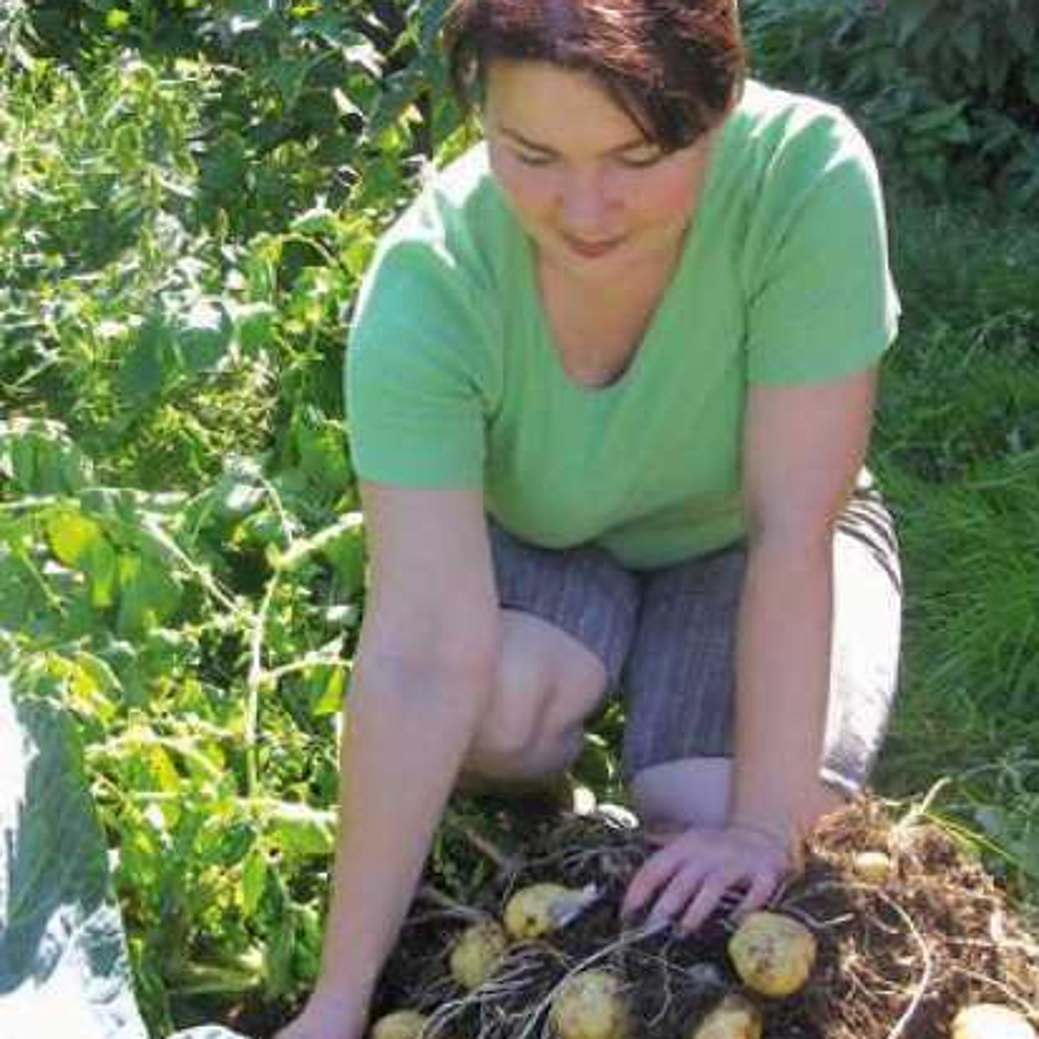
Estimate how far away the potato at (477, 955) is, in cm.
230.5
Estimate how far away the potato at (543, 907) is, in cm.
228.5
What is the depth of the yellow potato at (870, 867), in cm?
232.8
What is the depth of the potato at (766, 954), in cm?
214.3
